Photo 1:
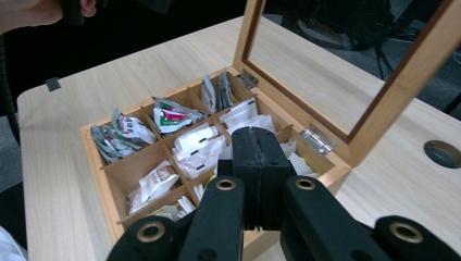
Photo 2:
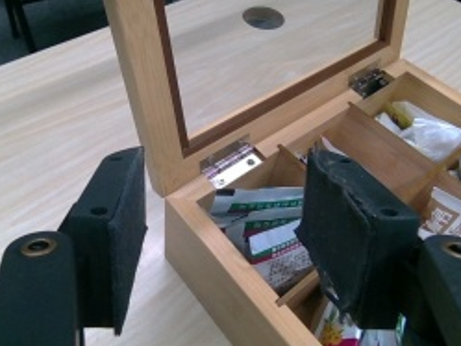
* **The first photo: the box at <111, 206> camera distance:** 22.4 centimeters.
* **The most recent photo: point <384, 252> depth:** 8.0 centimeters.
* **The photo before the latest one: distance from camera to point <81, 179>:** 33.3 centimeters.
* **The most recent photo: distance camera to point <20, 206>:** 28.6 centimeters.
